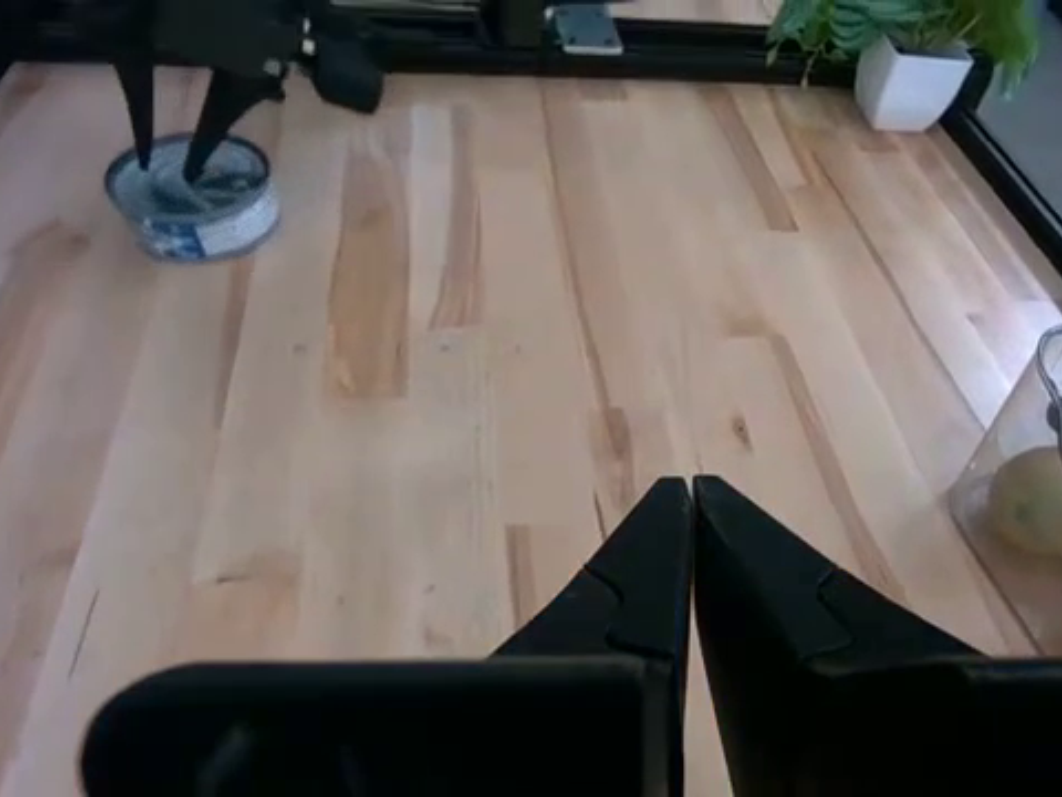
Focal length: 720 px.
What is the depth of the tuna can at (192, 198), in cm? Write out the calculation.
Real span ≈ 7.6 cm
Endpoints: (178, 136), (207, 259)
Span in pixels = √((207 − 178)² + (259 − 136)²) = 126 px
Depth = focal length × real span / span in pixels = 720 × 7.6 / 126 = 43.4 cm
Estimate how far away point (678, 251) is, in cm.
47.3
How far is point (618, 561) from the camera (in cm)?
7.6
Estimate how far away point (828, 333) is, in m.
0.443
